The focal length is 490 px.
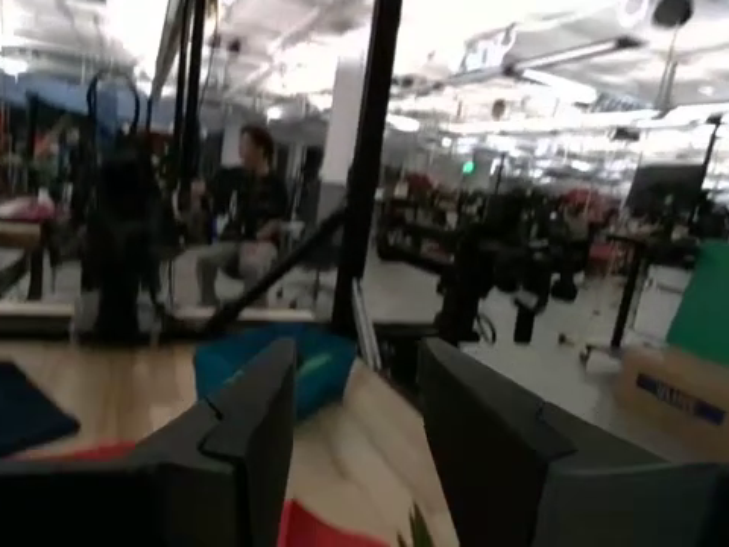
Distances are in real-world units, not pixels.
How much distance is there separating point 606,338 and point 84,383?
452.5 centimetres

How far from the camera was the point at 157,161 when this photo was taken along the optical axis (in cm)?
66.2

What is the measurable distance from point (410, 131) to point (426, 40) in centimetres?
83.1

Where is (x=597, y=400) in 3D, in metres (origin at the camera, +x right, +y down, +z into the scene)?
(1.506, 0.826, 3.324)

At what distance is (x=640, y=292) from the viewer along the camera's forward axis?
4277 millimetres

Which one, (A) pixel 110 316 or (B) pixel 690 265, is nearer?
(A) pixel 110 316

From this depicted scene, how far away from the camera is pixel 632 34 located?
13.310 ft

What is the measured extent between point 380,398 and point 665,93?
460.9cm

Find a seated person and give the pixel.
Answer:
(245, 198)

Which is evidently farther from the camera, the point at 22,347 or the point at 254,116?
the point at 254,116

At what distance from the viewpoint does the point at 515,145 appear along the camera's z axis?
190.67 inches

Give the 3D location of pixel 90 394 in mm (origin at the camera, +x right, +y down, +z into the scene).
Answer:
(-311, 137, 530)

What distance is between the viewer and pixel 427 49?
481.8 centimetres

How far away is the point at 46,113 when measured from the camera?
3657 mm

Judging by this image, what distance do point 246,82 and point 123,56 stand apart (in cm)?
110.3

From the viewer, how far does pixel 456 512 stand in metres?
0.087

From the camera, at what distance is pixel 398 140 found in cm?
500.0

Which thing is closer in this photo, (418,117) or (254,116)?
(254,116)
